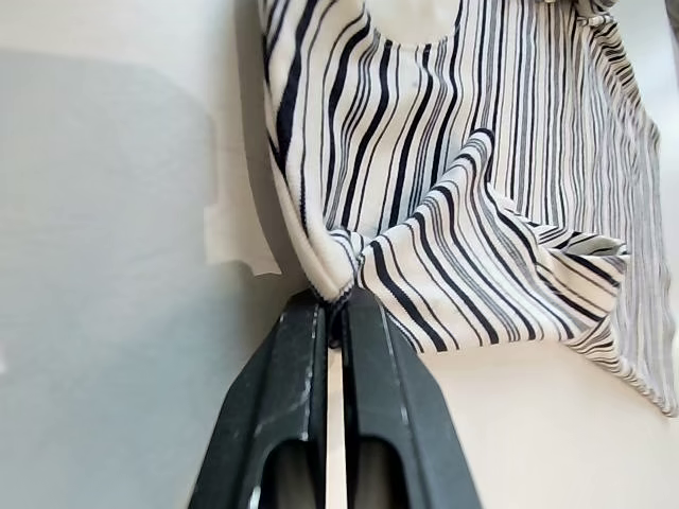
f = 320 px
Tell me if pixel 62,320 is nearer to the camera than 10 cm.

Yes.

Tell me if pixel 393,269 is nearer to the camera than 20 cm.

Yes.

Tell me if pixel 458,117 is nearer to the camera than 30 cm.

Yes.

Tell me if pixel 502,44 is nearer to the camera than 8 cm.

No.

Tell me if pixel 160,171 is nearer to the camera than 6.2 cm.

No.

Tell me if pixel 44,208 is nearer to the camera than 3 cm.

No.

